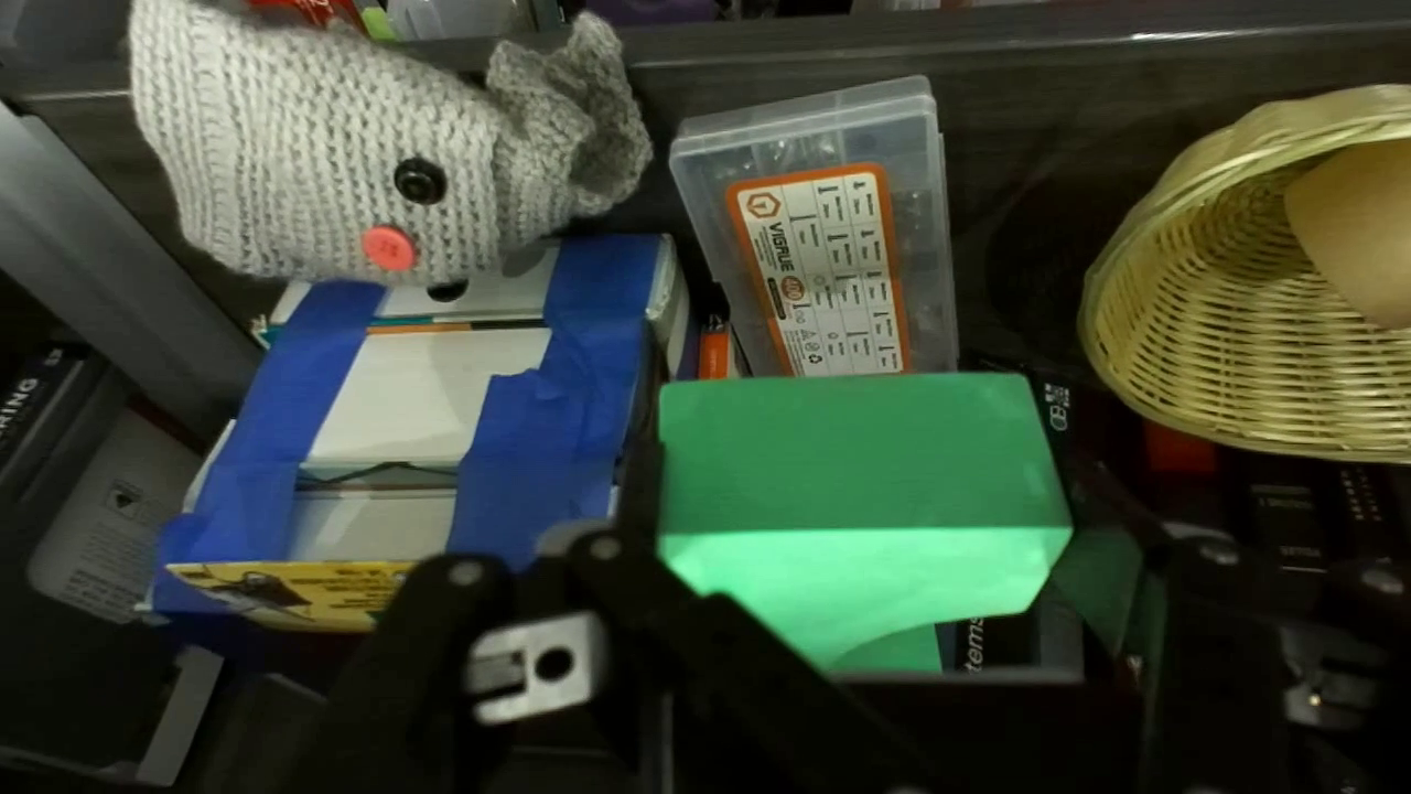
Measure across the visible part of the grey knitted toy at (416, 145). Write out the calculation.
Real size ≈ 19.6 cm
Opposite edges: (145, 136), (650, 153)
Apparent size = √((650 − 145)² + (153 − 136)²) = 505 px
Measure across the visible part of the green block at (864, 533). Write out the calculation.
Real size ≈ 5.2 cm
Opposite edges: (861, 377), (867, 642)
Apparent size = √((867 − 861)² + (642 − 377)²) = 265 px
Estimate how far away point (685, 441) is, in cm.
15.2
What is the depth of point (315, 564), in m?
0.25
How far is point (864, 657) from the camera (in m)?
0.17
